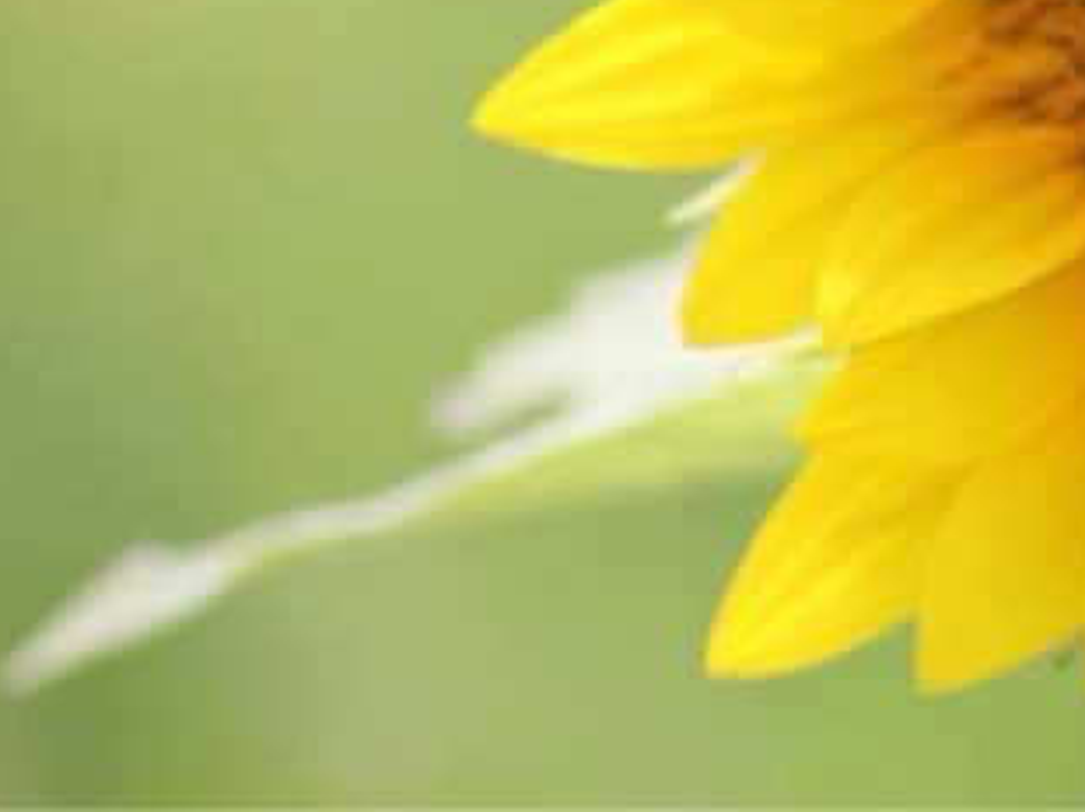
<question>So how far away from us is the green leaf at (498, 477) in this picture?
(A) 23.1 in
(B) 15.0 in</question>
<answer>A</answer>
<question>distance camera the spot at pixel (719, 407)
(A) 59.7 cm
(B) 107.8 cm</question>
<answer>A</answer>
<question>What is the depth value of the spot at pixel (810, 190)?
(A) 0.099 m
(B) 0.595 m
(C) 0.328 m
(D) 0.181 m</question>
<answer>B</answer>
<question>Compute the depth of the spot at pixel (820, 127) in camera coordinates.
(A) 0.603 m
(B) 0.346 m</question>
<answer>A</answer>
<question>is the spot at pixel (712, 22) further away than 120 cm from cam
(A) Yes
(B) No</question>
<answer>B</answer>
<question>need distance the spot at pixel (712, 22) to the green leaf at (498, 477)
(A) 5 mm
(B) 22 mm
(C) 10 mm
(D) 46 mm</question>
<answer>D</answer>
